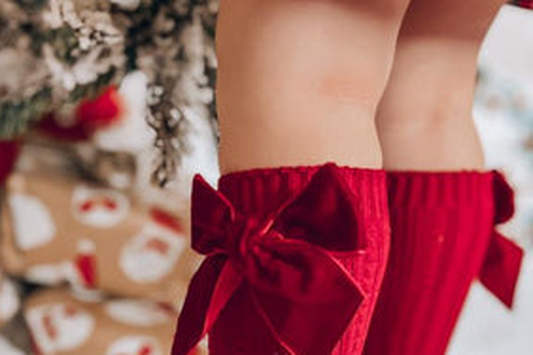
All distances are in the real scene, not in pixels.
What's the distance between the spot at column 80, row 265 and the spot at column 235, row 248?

It comes to 37 centimeters.

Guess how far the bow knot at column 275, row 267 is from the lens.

About 70 centimeters.

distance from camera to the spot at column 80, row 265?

Somewhere near 107 centimeters.

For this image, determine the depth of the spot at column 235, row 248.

It's about 71 centimeters away.

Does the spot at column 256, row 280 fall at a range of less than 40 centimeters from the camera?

Nope.

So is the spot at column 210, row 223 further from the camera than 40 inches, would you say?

Nope.

